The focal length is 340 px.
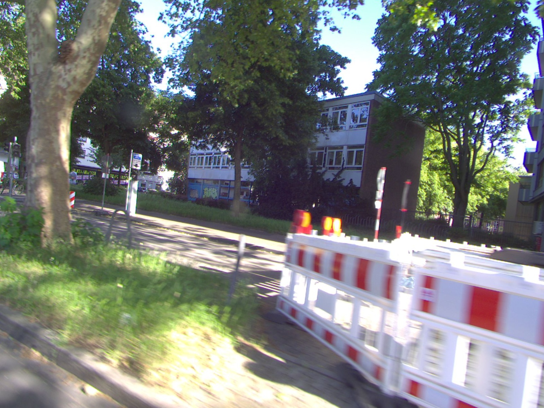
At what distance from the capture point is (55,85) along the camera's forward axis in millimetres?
5336

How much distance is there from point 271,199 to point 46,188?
2323 cm

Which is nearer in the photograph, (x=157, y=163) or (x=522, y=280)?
(x=522, y=280)

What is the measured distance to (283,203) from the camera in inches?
1065

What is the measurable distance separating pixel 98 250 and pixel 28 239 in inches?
41.7

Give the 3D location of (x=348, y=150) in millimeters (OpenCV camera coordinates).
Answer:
(7126, -4782, 31181)

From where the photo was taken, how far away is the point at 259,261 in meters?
9.43

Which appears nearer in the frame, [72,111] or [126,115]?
[72,111]

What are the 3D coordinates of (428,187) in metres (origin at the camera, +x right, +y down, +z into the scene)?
(20.92, -2.09, 44.55)

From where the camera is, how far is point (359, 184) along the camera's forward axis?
2988 cm

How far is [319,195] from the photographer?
26192mm

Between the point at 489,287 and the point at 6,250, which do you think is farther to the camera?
the point at 6,250

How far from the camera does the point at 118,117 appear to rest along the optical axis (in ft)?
81.5

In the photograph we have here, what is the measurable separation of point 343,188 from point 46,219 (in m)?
24.6

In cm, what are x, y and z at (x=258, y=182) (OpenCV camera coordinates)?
(-136, -206, 3411)

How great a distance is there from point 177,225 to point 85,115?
16.4 metres

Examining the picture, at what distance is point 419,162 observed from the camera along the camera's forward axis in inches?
1425

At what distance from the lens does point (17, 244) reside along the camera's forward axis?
16.1 feet

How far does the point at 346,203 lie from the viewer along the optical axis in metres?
27.7

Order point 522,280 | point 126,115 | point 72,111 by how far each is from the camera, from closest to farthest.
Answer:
1. point 522,280
2. point 72,111
3. point 126,115

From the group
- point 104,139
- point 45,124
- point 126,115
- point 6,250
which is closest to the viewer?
point 6,250

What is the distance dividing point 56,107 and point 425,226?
23.0 m

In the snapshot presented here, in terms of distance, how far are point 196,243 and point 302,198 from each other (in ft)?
48.4
